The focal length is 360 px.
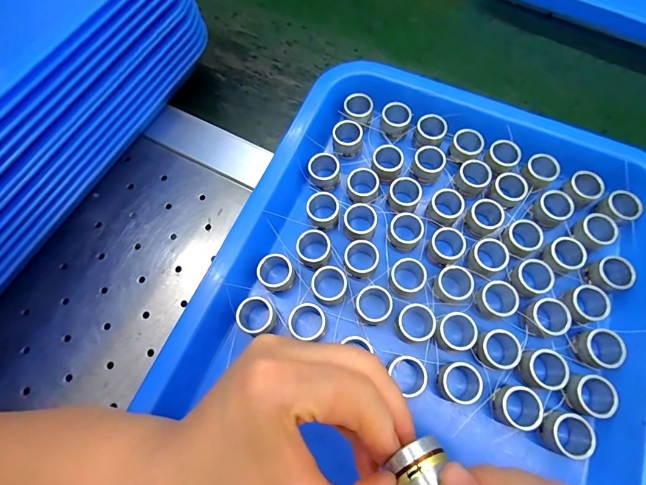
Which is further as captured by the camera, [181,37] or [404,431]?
[181,37]

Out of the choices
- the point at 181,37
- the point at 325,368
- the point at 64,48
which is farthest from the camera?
the point at 181,37

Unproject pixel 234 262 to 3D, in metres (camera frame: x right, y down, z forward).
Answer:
(-0.060, 0.014, 0.250)

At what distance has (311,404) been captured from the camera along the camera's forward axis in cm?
13.0

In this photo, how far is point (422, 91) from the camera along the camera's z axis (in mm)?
295

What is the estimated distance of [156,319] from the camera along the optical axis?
274 mm

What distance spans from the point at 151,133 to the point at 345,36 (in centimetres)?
21.7

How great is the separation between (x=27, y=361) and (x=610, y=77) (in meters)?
0.560

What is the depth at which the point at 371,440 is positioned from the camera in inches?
5.53

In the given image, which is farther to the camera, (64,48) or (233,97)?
(233,97)

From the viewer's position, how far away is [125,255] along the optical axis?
28.8 cm

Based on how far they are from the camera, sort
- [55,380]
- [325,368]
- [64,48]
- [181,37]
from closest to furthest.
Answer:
[325,368] < [64,48] < [55,380] < [181,37]

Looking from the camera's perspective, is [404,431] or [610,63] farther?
[610,63]

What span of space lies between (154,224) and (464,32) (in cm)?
35.6

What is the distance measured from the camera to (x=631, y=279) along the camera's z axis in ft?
0.788

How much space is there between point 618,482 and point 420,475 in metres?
0.160

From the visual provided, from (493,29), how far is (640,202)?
229 millimetres

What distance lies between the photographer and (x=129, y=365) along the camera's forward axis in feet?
0.866

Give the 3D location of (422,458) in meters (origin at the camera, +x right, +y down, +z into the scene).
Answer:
(0.039, 0.085, 0.140)

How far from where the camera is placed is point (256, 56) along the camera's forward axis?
0.363 m

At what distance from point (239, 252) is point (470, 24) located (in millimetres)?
340

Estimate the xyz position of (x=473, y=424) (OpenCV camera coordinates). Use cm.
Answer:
(10.0, 12.0, 23.3)

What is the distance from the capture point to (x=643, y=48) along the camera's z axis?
0.350 m
